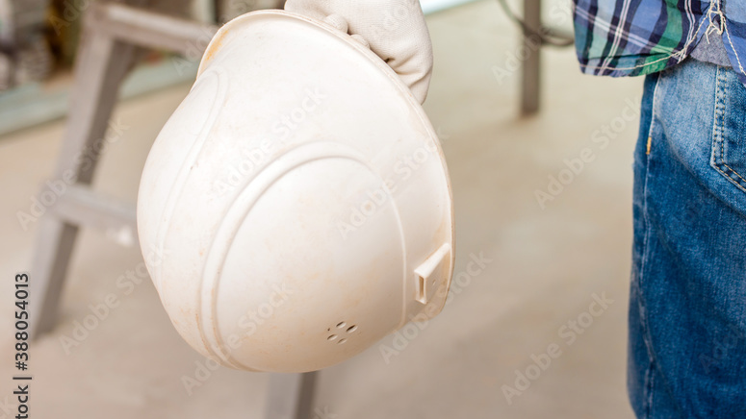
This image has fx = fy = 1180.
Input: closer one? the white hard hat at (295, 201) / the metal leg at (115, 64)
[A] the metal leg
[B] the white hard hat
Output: B
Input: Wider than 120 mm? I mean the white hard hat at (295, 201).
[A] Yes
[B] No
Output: A
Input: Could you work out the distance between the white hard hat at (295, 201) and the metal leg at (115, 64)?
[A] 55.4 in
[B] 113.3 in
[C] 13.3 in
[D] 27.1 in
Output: D
